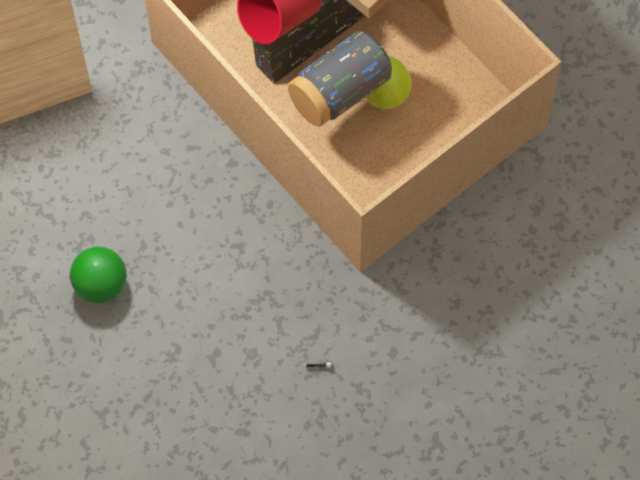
* **spatial distance the ball at pixel 98,274 to the jar at pixel 340,79 (feet):** 1.2
* **lens-to-jar at pixel 340,79 distance (feet):** 8.2
* **the spot at pixel 312,2 depth from viewpoint (feet):** 8.3
* **the spot at pixel 394,221 depth (feet):** 8.2
* **depth reading for the spot at pixel 40,65 (feet):** 8.3
* **distance camera to the ball at pixel 98,274 (feet):** 8.1
* **the spot at pixel 62,428 / the spot at pixel 394,221 distance (feet):** 1.5
